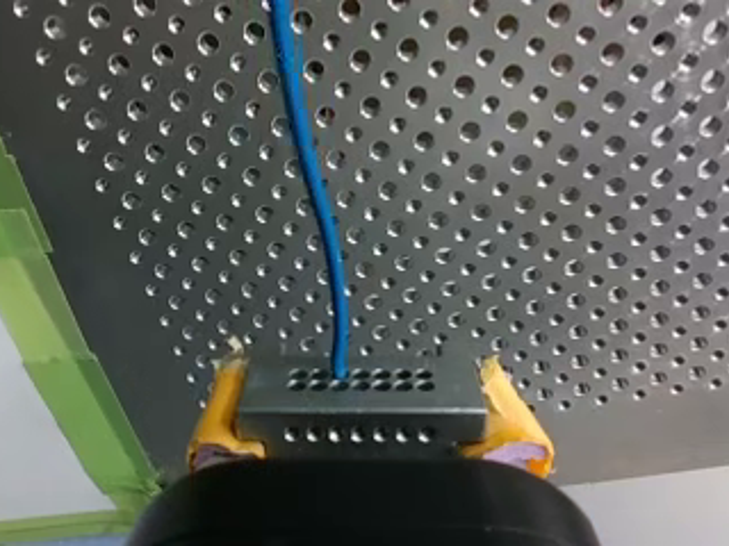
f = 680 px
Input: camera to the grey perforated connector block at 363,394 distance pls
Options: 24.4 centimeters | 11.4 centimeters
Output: 11.4 centimeters
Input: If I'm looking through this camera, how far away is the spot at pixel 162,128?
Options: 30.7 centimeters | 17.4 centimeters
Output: 30.7 centimeters
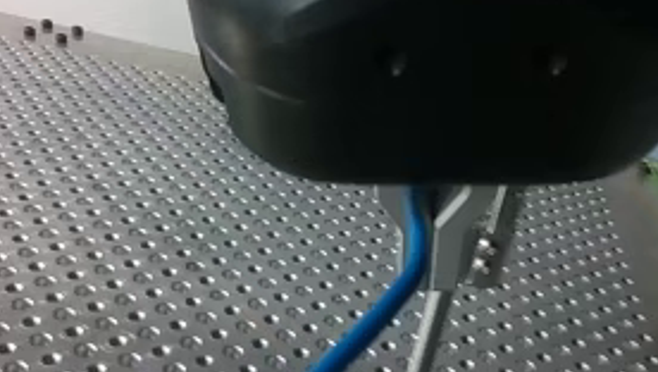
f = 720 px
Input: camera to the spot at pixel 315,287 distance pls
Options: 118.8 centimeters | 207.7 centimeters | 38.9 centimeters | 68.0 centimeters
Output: 38.9 centimeters
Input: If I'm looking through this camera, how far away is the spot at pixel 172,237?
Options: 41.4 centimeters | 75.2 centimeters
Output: 41.4 centimeters
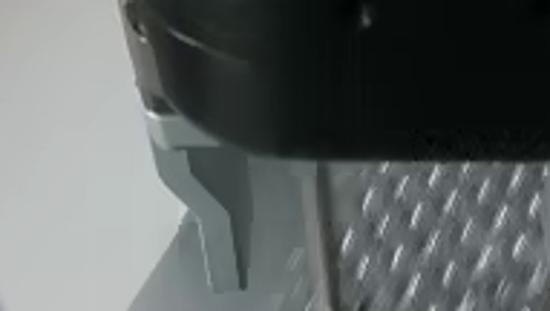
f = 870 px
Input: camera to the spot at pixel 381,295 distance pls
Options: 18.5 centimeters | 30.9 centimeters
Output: 30.9 centimeters
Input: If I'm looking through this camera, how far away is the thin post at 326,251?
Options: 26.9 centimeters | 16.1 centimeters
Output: 26.9 centimeters
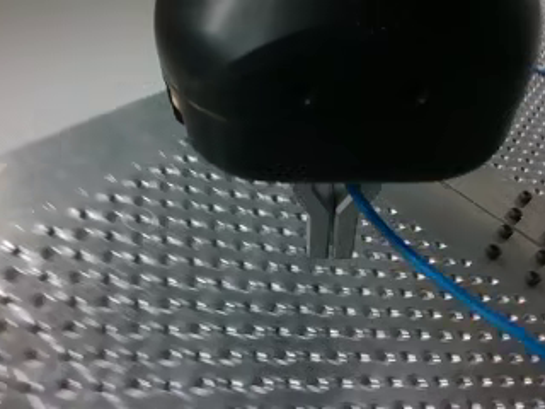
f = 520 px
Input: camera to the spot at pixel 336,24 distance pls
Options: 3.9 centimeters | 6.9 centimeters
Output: 6.9 centimeters
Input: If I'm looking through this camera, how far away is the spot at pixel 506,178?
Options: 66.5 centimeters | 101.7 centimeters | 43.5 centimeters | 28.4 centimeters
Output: 43.5 centimeters
